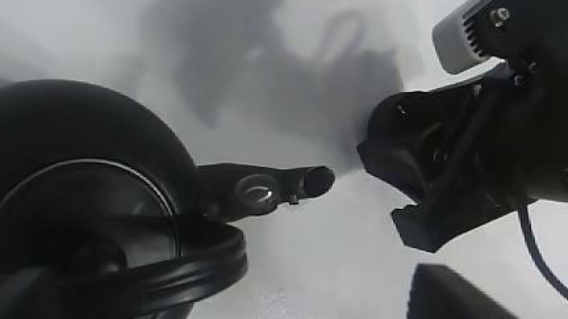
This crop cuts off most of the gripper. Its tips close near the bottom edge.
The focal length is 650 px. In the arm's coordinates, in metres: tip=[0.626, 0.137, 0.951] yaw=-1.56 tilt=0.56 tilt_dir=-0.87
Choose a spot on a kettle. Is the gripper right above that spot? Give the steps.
Kettle: at (29, 223)
Going straight down, the gripper lands at: (71, 224)
Error right in the image ≈ -0.014 m
Error up in the image ≈ 0.001 m
Image right, in the arm's axes = (cos(yaw), sin(yaw)) = (cos(-1.56), sin(-1.56)) = (0.011, -1.000)
Image up, in the arm's axes = (-sin(yaw), cos(yaw)) = (1.000, 0.011)
Move = error right × image right + error up × image up = -0.014 × (0.011, -1.000) + 0.001 × (1.000, 0.011) = (0.001, 0.014) m
Target = tip + move = (0.626, 0.137) + (0.001, 0.014) = (0.627, 0.151) m
Length of the move = √(0.001² + 0.014²) = 0.014 m
Lined up (within 0.02 m)? 0.014 < 0.02, so yes
